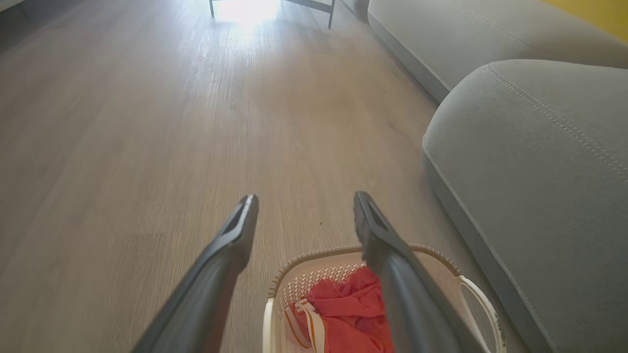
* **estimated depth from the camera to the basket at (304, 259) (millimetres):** 353
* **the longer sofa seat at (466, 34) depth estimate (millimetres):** 760
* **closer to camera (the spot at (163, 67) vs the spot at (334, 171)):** spot at (334, 171)
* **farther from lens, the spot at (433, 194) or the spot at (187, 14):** spot at (187, 14)
